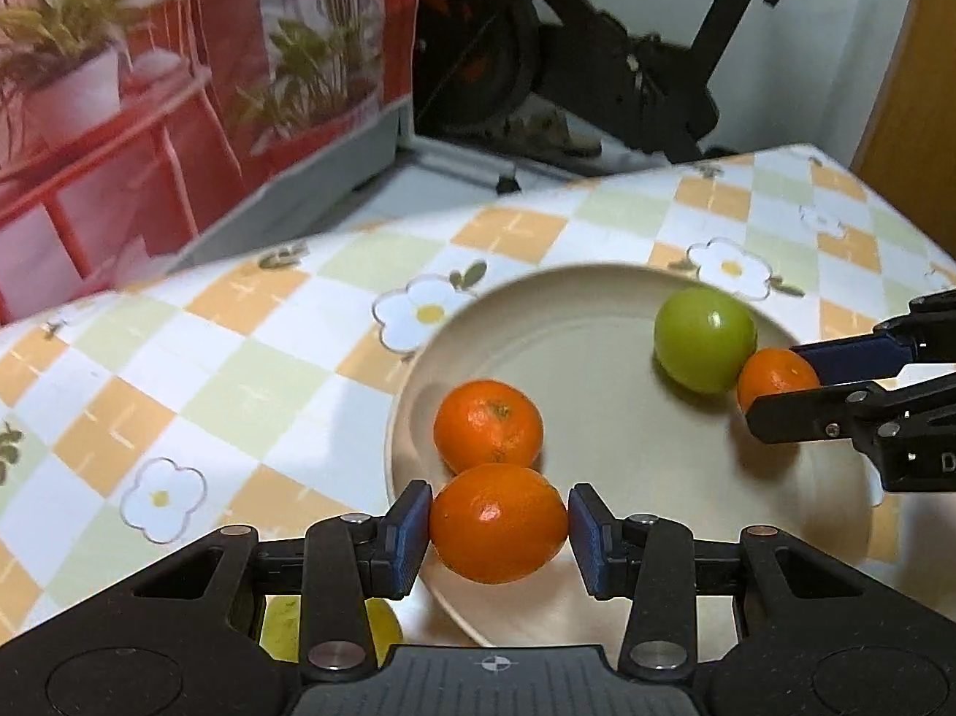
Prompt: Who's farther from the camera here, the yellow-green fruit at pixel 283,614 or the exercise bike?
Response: the exercise bike

